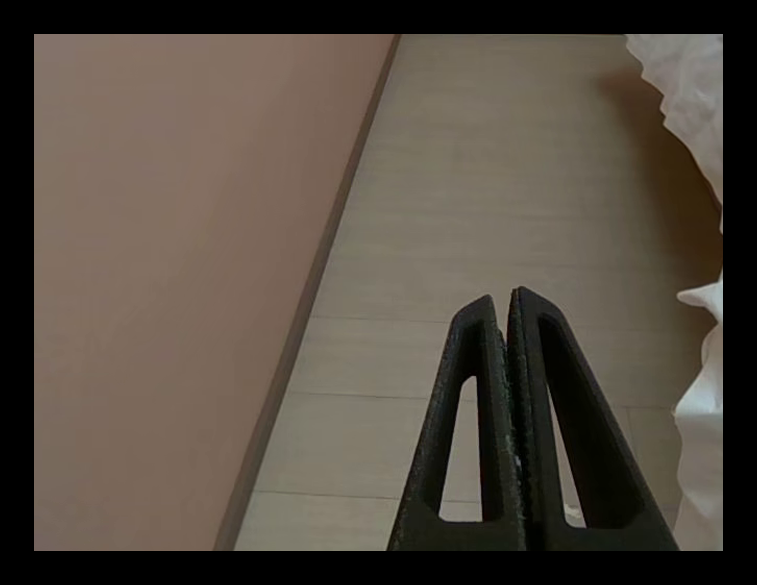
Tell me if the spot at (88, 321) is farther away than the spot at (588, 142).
no
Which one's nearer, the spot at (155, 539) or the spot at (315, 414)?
the spot at (155, 539)
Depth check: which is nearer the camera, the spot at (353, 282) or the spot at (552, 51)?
the spot at (353, 282)
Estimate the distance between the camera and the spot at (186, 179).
approximately 29.3 inches
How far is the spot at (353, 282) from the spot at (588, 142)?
approximately 32.8 inches
